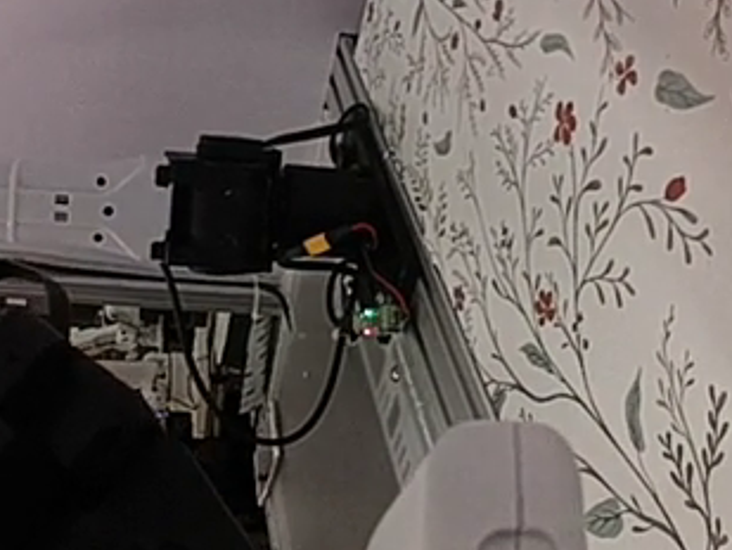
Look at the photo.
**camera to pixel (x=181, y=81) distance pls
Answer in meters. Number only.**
0.711

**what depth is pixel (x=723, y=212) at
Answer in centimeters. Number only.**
22.6

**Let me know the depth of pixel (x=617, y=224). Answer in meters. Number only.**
0.282

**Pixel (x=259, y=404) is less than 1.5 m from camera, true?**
Yes

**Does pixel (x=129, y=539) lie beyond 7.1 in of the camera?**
No

